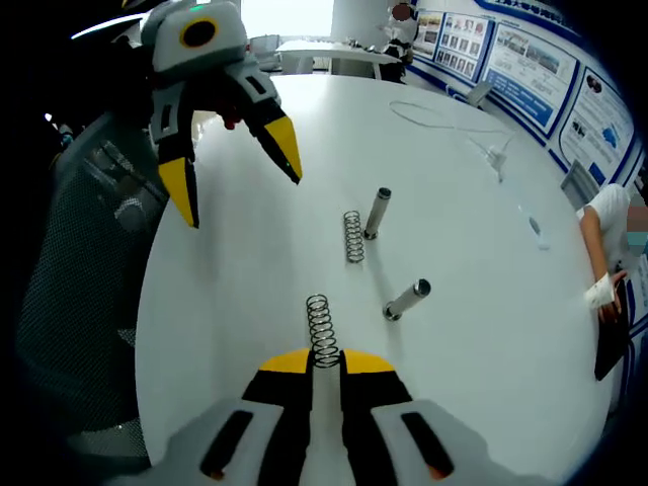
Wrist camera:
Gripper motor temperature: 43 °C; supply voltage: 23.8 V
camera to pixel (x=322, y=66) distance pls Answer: 308.5 cm
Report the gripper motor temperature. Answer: 43 °C
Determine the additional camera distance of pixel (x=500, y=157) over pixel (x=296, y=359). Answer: 19.9 cm
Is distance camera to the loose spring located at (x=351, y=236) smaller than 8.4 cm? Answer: Nope
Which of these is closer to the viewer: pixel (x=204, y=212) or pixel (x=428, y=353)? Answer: Pixel (x=428, y=353)
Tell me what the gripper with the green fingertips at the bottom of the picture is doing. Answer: The fingertips at the bottom are yellow, not green, and they are at one end of a coil spring.
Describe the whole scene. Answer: A white table holds metal coil springs and upright metal pins, with yellow-tipped black gripper fingers reaching in from the bottom and another gripper at the upper left. A person sits at the right edge of the table. Posters in blue frames hang on the wall behind.
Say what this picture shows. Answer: It shows two robot grippers with yellow fingertips over a white table with metal springs and pins on it.
